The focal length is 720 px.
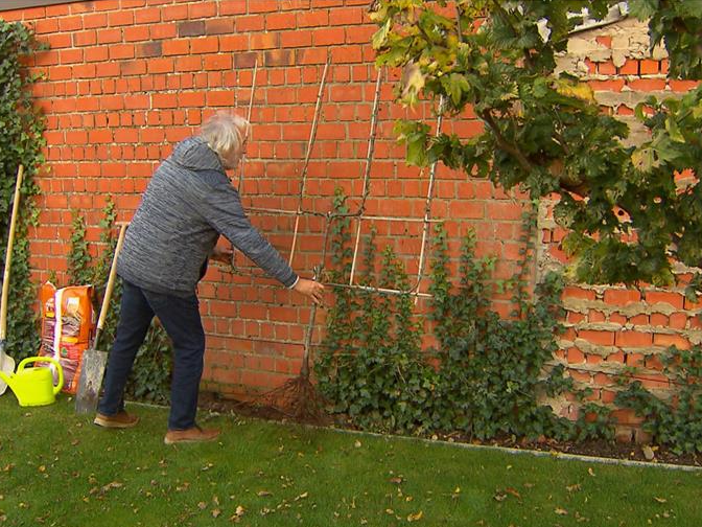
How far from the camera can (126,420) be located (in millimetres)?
4463

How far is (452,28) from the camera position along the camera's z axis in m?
1.87

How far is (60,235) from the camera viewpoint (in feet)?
17.5

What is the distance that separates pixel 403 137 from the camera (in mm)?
1929

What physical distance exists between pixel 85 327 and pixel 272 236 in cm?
154

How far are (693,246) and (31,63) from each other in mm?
4911

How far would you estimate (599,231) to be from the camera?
189 centimetres

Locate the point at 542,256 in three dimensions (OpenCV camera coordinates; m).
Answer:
(1.07, -0.04, 4.01)

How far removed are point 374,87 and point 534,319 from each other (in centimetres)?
163

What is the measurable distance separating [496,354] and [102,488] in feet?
7.24

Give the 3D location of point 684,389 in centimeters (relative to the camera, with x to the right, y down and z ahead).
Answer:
(181, 68, 386)

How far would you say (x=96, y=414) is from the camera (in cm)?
461

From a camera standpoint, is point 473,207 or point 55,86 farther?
point 55,86

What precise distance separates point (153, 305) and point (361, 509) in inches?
62.2

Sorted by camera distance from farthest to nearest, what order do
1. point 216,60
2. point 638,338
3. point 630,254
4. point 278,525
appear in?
point 216,60 → point 638,338 → point 278,525 → point 630,254

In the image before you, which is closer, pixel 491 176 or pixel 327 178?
pixel 491 176

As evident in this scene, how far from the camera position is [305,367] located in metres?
4.15

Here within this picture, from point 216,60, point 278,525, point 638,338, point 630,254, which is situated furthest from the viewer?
point 216,60

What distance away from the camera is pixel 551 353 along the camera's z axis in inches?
159

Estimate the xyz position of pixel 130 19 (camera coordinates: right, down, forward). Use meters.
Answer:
(-1.47, -1.63, 4.85)

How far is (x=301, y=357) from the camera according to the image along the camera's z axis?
4611 mm

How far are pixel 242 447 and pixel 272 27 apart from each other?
2516mm
